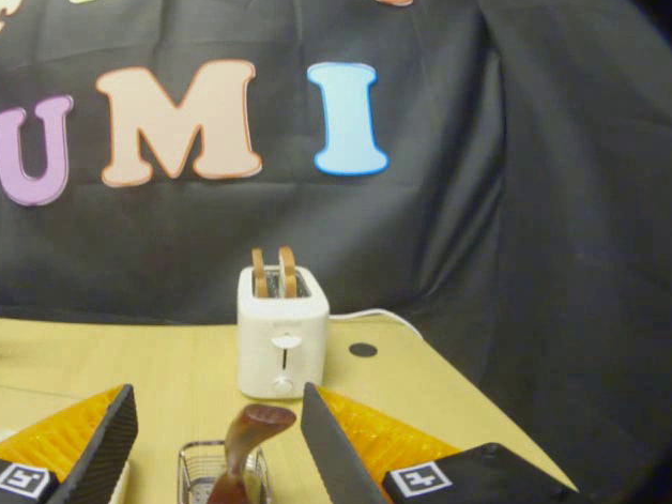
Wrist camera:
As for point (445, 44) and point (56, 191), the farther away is point (445, 44).
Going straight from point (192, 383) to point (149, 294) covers 0.35 m.
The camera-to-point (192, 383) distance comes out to 0.46 m.
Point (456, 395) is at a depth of 0.49 m.
